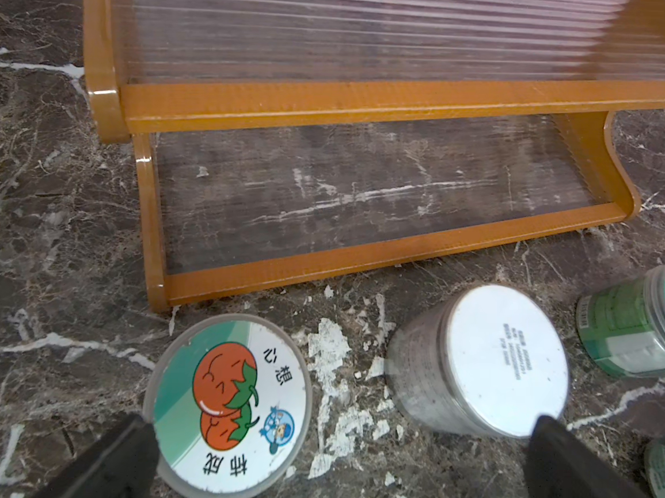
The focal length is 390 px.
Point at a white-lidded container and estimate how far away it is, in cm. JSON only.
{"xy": [475, 361], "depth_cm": 22.6}
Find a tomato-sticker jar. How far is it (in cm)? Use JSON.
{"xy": [230, 390], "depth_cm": 19.7}
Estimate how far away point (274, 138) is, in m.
0.363
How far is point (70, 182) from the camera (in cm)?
30.2
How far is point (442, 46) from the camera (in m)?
0.244
